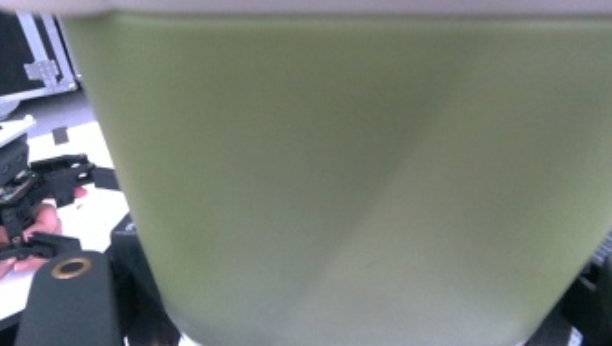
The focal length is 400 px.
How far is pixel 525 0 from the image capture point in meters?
0.04

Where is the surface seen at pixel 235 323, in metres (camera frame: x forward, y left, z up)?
(0.070, 0.012, -0.026)

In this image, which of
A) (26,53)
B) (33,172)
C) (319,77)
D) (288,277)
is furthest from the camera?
(26,53)

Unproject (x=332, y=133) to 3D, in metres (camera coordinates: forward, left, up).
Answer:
(0.046, -0.003, 0.005)

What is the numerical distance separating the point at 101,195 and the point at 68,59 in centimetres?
155.2

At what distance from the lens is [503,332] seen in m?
0.07

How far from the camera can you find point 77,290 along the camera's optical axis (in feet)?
0.22

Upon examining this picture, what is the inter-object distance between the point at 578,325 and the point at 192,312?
0.07 meters

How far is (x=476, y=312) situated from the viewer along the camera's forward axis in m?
0.07

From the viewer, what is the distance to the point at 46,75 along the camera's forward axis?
5.515 ft

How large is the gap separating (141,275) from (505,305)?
0.223ft

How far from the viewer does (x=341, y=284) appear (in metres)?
0.06

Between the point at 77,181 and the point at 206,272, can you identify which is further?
the point at 77,181

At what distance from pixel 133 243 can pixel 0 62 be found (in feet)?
6.49

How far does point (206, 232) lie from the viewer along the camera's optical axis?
0.06m

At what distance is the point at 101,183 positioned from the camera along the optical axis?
16.14 inches

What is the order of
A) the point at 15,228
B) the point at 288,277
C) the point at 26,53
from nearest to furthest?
the point at 288,277
the point at 15,228
the point at 26,53

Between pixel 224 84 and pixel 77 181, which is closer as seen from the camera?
pixel 224 84

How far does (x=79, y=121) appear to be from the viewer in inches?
67.05

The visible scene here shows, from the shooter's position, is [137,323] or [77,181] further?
[77,181]

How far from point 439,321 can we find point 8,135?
0.40 meters

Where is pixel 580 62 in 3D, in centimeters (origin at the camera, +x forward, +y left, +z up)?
(4.1, -2.8, 1.1)

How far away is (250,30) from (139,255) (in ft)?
0.19
